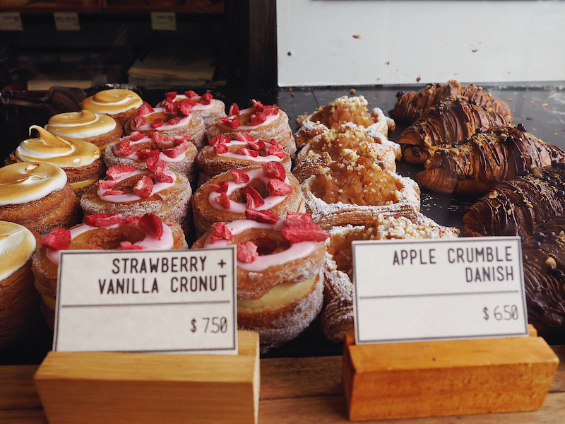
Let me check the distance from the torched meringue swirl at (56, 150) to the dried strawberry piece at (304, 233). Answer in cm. 26.4 centimeters
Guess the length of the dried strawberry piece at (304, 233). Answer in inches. 1.2 inches
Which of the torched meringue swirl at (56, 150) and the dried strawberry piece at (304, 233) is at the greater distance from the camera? the torched meringue swirl
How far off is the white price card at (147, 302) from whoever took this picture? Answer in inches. 11.9 inches
